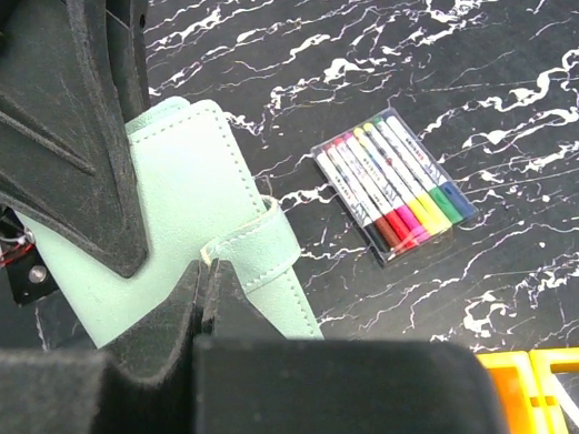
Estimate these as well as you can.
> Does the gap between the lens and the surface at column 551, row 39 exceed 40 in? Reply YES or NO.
NO
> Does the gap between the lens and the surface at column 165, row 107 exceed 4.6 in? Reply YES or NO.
YES
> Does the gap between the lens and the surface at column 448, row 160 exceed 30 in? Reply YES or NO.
NO
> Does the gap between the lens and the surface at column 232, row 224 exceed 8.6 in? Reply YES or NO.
NO
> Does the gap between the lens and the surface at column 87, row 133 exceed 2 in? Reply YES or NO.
YES
